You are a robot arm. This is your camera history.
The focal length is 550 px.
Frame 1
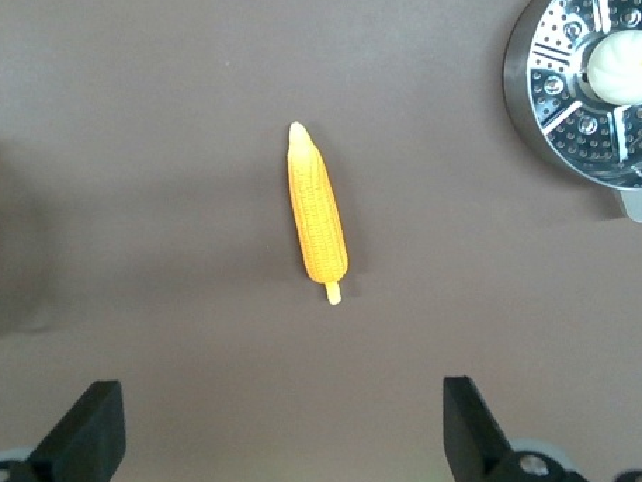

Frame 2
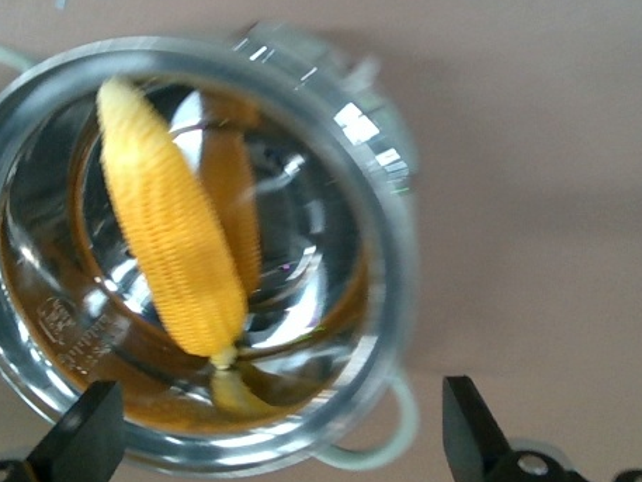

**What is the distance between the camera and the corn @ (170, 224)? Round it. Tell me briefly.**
Depth: 24cm.

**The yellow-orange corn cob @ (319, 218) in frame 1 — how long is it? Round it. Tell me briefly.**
I'd put the yellow-orange corn cob @ (319, 218) in frame 1 at 21cm.

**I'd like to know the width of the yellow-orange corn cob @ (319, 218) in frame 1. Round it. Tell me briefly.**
Approximately 5cm.

